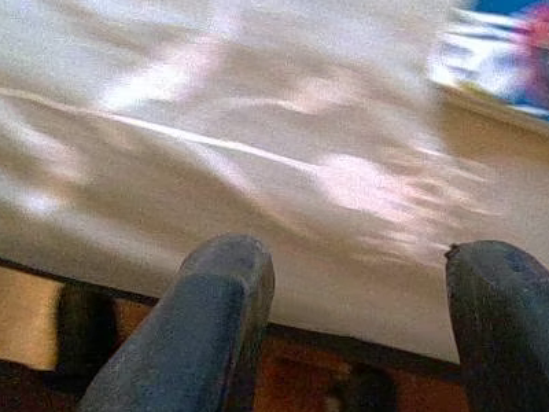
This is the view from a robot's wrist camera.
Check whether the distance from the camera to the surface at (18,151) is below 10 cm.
no
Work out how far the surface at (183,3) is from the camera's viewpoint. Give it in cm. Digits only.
20.0
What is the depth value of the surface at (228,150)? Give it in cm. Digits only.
21.1
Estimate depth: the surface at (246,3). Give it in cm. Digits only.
19.9
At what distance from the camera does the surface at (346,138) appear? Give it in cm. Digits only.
20.7
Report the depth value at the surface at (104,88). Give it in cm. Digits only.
20.7
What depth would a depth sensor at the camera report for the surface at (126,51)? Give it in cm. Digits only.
20.4
